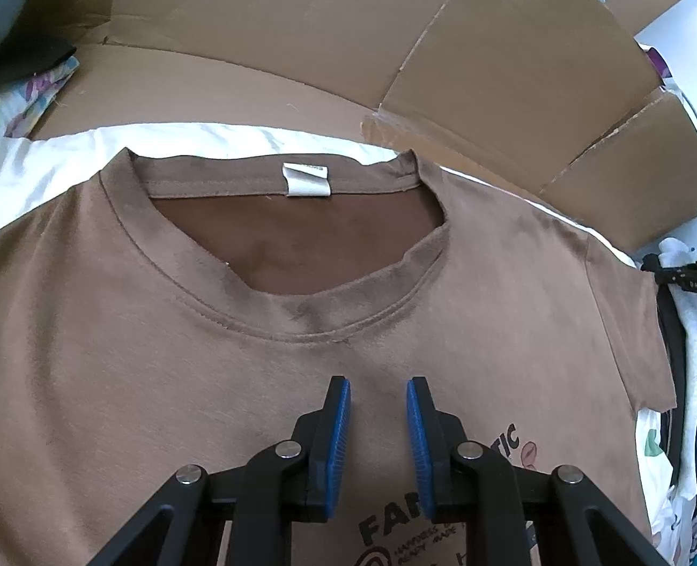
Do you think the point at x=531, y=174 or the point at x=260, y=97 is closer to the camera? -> point at x=260, y=97
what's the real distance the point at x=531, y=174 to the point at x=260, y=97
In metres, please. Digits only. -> 0.271
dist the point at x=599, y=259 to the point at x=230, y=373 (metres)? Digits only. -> 0.405
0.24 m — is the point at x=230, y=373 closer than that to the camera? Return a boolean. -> true
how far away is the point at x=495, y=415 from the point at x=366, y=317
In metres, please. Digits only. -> 0.110
